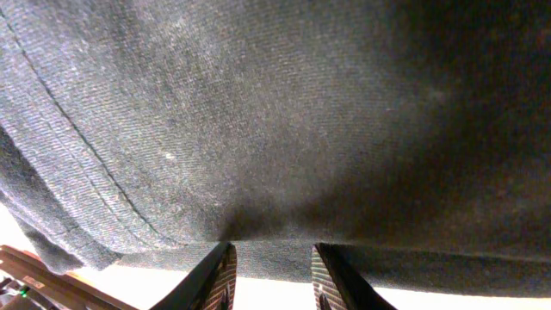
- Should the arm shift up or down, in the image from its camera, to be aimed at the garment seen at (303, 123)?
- Up.
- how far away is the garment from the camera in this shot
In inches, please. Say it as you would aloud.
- Three inches.
